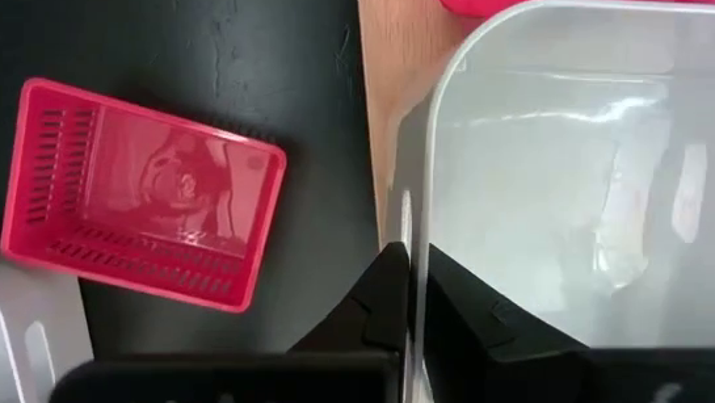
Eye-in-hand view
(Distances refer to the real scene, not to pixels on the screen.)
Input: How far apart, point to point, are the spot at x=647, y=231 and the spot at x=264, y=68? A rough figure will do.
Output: 256 mm
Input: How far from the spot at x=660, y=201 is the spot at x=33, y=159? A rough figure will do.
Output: 337 mm
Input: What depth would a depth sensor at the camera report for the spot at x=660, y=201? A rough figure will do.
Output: 163 mm
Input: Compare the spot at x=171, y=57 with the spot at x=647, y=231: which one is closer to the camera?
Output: the spot at x=647, y=231
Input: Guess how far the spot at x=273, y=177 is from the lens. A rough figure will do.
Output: 296 mm
